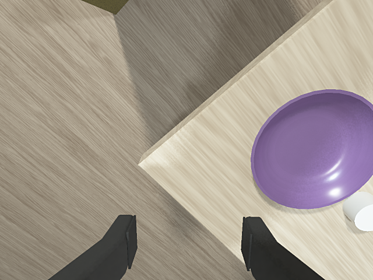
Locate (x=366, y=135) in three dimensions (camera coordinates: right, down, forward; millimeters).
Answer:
(171, -4, 224)

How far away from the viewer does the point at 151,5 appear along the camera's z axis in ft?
2.753

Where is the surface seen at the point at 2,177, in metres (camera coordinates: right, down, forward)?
(-0.869, 0.177, 1.112)

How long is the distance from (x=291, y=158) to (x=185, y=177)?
0.112 m

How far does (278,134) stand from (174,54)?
0.751 meters

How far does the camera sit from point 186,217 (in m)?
1.181

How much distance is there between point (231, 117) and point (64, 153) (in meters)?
1.022

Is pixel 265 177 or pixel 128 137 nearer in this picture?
pixel 265 177

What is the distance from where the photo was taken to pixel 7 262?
131.4 cm

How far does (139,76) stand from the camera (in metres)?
0.930

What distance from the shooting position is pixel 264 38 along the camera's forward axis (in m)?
0.873

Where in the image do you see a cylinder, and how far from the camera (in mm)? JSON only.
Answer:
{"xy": [359, 210], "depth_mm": 245}

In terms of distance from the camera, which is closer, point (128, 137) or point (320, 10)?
point (320, 10)

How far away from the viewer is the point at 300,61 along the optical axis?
0.213 meters

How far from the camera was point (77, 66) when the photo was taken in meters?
0.920

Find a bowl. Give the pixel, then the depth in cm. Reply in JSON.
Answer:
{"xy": [314, 149], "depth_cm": 24.0}

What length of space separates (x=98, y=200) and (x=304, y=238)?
41.43 inches

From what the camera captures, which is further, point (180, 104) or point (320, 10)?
point (180, 104)

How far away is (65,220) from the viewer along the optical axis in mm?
1201
